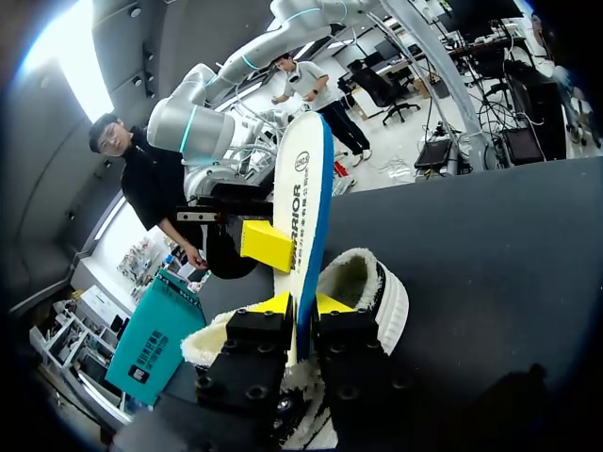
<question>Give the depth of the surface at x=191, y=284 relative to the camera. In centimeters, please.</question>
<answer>About 118.7 cm.</answer>
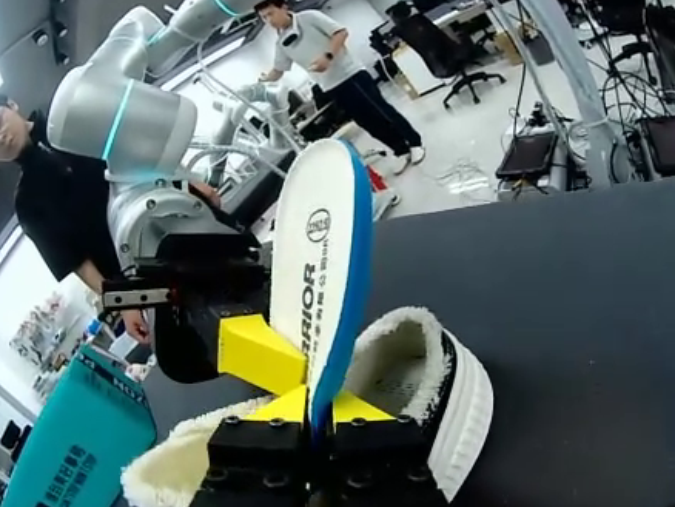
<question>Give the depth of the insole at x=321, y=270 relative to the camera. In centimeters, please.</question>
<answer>About 10.8 cm.</answer>
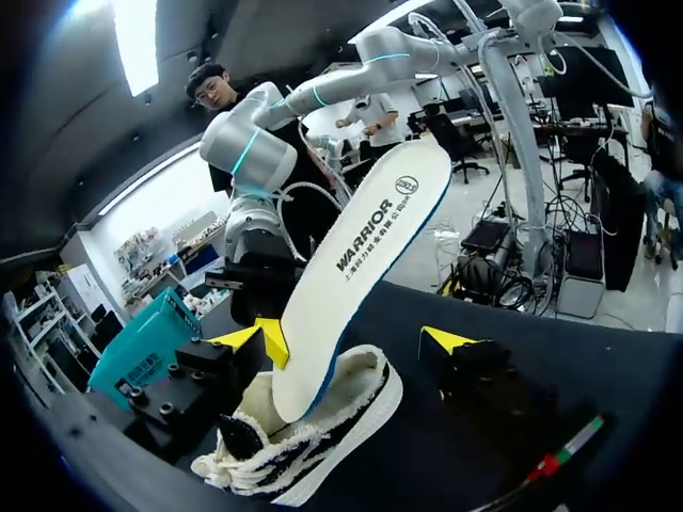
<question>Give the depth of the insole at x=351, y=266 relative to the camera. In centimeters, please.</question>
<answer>About 12.6 cm.</answer>
